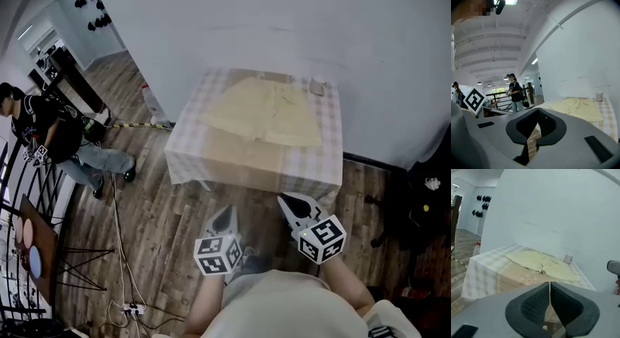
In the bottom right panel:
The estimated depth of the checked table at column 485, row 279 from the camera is 406mm.
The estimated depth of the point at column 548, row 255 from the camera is 869mm.
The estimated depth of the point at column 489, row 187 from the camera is 2629mm.
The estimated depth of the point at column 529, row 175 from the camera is 720mm.
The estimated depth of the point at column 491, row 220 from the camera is 964mm.
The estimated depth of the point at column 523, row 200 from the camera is 820mm.
